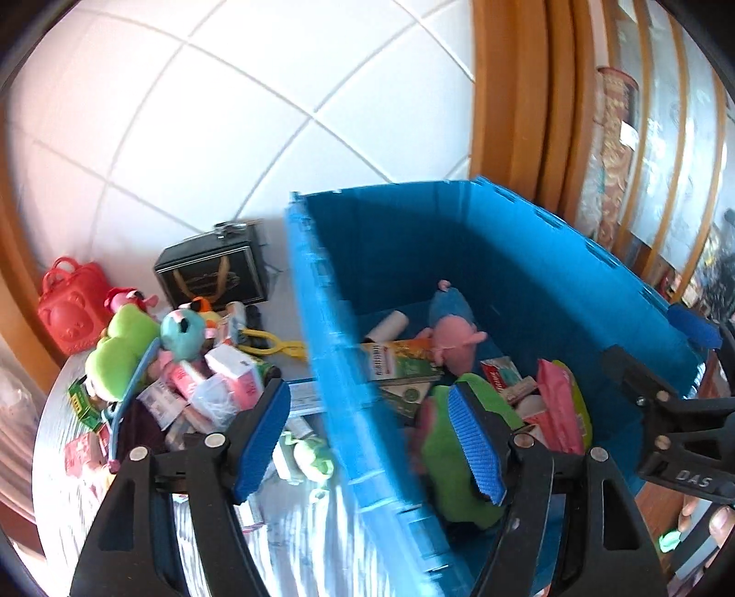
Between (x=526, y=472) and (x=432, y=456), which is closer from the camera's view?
(x=526, y=472)

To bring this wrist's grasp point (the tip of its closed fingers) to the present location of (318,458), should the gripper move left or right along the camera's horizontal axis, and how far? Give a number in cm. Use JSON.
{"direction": "left", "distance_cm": 6.4}

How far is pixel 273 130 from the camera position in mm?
549

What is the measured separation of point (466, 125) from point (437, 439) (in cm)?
80.8

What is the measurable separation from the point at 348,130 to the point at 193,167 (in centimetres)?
40.1

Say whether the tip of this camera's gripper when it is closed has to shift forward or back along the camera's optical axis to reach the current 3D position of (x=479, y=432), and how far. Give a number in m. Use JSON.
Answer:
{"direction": "back", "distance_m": 0.050}

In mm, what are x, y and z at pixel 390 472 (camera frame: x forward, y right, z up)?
(116, 11, -75)

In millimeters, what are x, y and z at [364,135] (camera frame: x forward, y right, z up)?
(622, -5, 447)

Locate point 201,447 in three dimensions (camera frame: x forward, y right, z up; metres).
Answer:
(0.067, -0.049, -0.041)

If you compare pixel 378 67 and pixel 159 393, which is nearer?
pixel 159 393

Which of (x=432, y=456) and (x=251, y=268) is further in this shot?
(x=251, y=268)

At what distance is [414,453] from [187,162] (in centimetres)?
75.7

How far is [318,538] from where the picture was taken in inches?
11.70

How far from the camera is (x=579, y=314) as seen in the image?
0.340 meters

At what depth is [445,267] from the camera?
2.054 feet

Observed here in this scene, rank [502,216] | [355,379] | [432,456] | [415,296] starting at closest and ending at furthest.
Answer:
[355,379], [432,456], [502,216], [415,296]

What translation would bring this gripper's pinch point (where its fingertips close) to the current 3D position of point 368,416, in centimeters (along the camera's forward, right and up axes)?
(0.9, 0.1, -2.0)

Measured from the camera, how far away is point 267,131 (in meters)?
0.547

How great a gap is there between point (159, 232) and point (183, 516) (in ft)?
2.246

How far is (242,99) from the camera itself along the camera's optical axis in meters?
0.474

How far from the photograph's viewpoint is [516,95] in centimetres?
51.2

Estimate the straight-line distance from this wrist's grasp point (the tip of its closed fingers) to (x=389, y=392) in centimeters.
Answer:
33.0

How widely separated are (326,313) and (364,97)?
2.084ft

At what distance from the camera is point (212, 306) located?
631 mm

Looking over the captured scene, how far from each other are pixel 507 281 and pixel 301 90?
0.627 meters

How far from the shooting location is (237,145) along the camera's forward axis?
54.5 centimetres

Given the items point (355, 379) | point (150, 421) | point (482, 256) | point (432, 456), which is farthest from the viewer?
point (482, 256)
